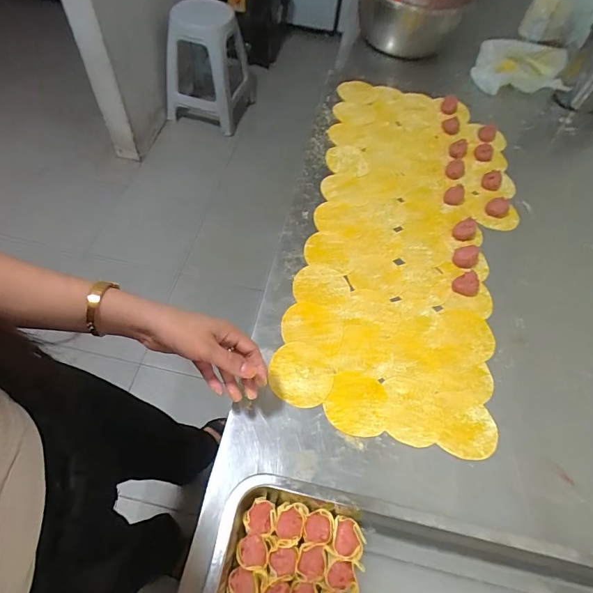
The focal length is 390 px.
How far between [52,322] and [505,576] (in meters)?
0.513

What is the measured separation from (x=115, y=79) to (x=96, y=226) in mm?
852

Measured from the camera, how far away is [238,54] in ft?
5.764

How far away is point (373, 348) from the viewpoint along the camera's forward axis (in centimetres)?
53.0

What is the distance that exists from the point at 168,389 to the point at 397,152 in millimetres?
1046

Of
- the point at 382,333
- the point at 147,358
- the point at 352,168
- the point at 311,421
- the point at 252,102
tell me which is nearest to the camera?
the point at 311,421

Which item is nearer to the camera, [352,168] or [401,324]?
[401,324]

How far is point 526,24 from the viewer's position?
3.208ft

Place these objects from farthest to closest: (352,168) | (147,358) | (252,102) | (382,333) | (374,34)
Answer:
(252,102) > (147,358) > (374,34) > (352,168) > (382,333)

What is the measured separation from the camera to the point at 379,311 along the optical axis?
55.9cm

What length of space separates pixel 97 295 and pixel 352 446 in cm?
32.6

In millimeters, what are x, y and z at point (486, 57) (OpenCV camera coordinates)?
(389, -492, 832)

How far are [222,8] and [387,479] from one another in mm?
1634

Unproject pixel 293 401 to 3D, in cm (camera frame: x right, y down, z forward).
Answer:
(-0.4, 13.2, 48.6)

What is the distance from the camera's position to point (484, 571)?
0.399 metres

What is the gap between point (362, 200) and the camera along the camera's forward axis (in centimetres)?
67.8

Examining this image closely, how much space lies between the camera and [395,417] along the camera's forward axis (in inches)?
18.97

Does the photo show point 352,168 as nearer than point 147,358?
Yes

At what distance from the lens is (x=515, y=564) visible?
0.396 m

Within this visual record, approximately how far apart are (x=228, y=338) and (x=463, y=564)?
0.336 meters

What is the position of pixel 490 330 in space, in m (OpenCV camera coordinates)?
(0.272, 0.049, 0.558)

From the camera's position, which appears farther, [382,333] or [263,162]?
[263,162]

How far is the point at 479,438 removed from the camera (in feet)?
1.560
